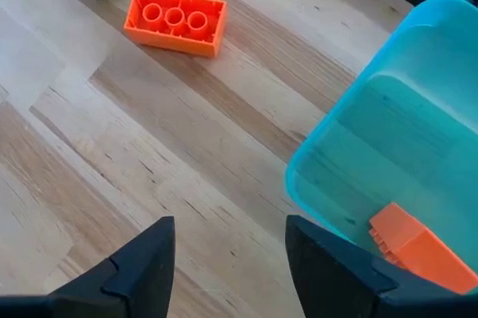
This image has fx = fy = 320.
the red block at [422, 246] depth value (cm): 15.2
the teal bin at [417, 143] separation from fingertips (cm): 17.5
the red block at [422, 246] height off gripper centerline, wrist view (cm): 3.0 down
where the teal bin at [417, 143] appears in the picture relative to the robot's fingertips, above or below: above
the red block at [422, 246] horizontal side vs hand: right
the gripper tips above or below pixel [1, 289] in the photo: above
